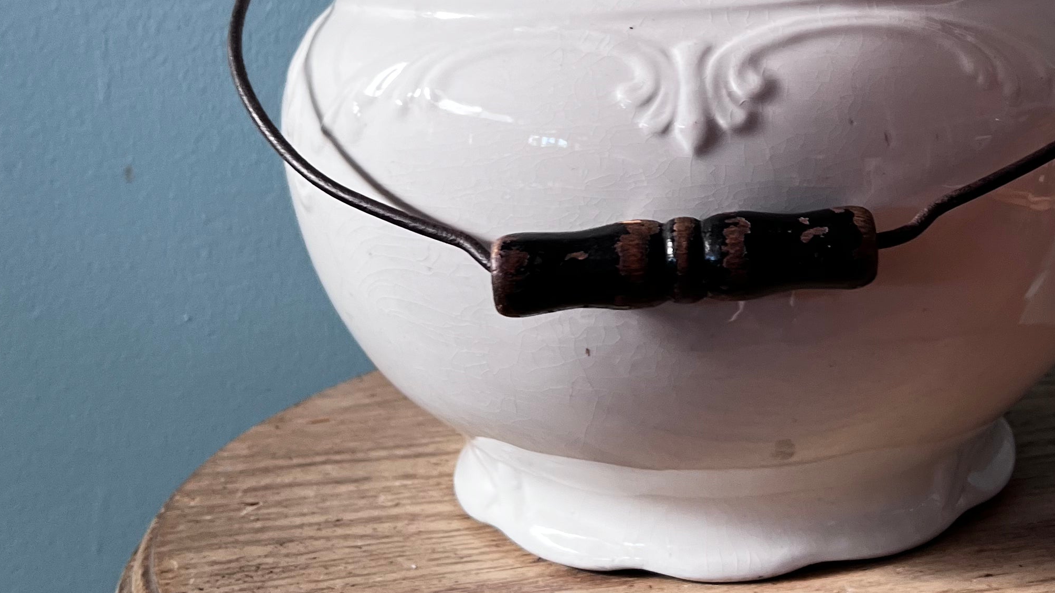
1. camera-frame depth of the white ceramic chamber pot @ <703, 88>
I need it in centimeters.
Approximately 61 cm.
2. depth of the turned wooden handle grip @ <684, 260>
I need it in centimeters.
Approximately 58 cm.
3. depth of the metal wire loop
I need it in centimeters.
Approximately 61 cm.
